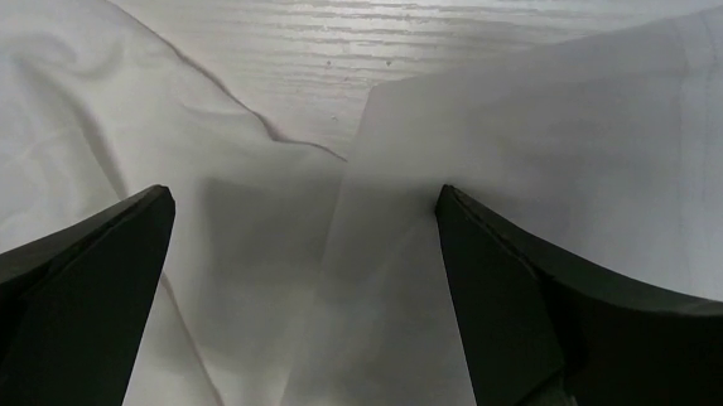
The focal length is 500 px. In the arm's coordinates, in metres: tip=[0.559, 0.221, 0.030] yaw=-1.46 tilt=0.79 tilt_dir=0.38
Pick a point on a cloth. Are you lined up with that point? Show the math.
Cloth: pixel (591, 139)
Spot straight below the gripper: (313, 192)
Gap right in the image ≈ 0.080 m
Gap up in the image ≈ 0.020 m
Image right, in the arm's axes = (cos(yaw), sin(yaw)) = (cos(-1.46), sin(-1.46)) = (0.111, -0.994)
Image up, in the arm's axes = (-sin(yaw), cos(yaw)) = (0.994, 0.111)
Move = gap right · image right + gap up · image up = 0.080 · (0.111, -0.994) + 0.020 · (0.994, 0.111) = (0.029, -0.077) m
Target = tip + move = (0.559, 0.221) + (0.029, -0.077) = (0.588, 0.144) m
Length of the move = √(0.029² + (-0.077)²) = 0.082 m
Lined up (within 0.02 m)? 0.082 ≥ 0.02, so no
